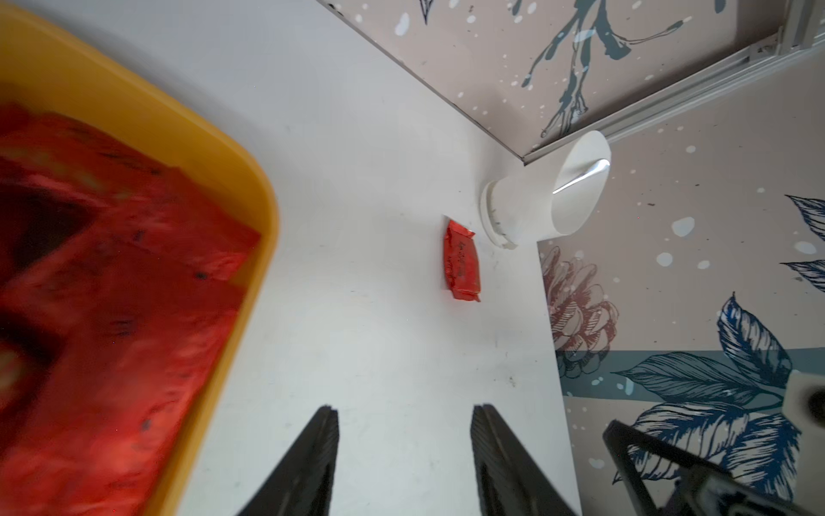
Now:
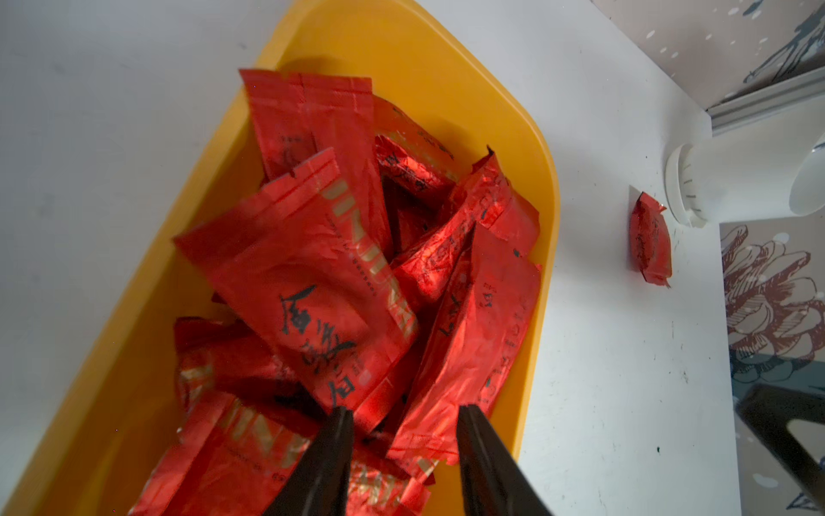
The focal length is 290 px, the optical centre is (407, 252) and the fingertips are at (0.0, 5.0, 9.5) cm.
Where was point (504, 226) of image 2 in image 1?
[179, 248]
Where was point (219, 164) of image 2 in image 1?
out of view
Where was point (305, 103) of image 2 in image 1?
out of view
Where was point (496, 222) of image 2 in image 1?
[164, 244]
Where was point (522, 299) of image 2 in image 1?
[201, 324]
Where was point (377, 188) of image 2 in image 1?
out of view
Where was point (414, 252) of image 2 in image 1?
[16, 280]
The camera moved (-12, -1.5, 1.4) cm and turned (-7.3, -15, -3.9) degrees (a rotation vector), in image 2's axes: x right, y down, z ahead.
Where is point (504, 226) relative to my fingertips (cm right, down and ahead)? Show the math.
Match in image 1: (179, 248)
Lens distortion: small
Corrected for the turn = (179, 248) rotated by (7.3, 15, 3.9) degrees = (283, 203)
Parallax in x = 283 − 504 = -221 px
Pixels from centre = 283 − 407 = -124 px
Depth = (focal length × move right − pixels from centre × move ahead) ÷ parallax = (290 × (-12) − (-124) × 1.4) ÷ (-221) = (-3480 − (-173.6)) ÷ (-221) = -3306.4 ÷ (-221) = 15.0 cm
Right of the camera = (x − centre x) × depth ÷ focal length = (504 − 407) × 15.0 ÷ 290 = 5.0 cm
Down from the camera = (y − centre y) × depth ÷ focal length = (226 − 252) × 15.0 ÷ 290 = -1.3 cm
Offset = (right, down, depth) − fingertips = (5.0, -1.3, 15.0) − (0.0, 5.0, 9.5) = (5.0, -6.3, 5.5) cm
Would closing now pinch that exact spot? no
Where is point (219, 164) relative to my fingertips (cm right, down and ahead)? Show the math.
Match in image 1: out of view, so can't triangulate
Depth by eye ≈ 8.9 cm
Right of the camera ≈ -5.8 cm
Down from the camera ≈ -2.5 cm
Offset = (right, down, depth) − fingertips = (-5.8, -2.5, 8.9) − (0.0, 5.0, 9.5) = (-5.8, -7.5, -0.6) cm
Would closing now pinch that exact spot? no
